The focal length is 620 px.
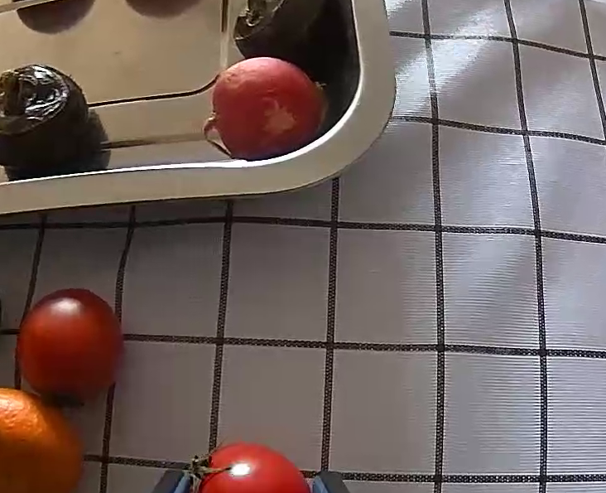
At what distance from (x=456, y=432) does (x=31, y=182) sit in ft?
0.517

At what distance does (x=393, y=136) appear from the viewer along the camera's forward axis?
222 mm

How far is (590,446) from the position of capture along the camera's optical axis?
0.181 meters

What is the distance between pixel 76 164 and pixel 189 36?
0.072 meters

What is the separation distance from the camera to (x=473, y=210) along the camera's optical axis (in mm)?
212

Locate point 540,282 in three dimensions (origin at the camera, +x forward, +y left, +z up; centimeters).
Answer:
(20.2, -8.2, -1.1)

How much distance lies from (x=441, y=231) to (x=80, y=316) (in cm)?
12.2

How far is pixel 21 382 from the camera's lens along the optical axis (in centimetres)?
19.5

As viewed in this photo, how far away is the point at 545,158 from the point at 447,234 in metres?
0.052

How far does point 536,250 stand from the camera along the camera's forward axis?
0.206m

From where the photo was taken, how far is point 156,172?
0.600 ft

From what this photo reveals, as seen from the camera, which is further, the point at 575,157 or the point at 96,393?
the point at 575,157

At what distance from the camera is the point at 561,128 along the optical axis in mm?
223

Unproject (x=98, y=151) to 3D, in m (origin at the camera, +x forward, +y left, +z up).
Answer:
(0.227, 0.078, 0.038)

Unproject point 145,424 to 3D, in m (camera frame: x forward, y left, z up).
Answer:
(0.189, 0.051, -0.057)

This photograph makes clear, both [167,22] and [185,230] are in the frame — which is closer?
[185,230]

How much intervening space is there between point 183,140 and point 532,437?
16.2 centimetres

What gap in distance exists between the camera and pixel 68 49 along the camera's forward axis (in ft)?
0.808

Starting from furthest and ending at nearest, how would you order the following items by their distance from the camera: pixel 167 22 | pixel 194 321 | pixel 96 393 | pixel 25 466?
pixel 167 22 > pixel 194 321 > pixel 96 393 > pixel 25 466

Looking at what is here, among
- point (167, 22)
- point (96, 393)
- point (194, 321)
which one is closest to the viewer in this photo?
point (96, 393)

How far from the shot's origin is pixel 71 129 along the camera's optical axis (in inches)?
8.34

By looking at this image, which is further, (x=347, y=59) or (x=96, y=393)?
(x=347, y=59)

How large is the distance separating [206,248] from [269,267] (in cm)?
2.3
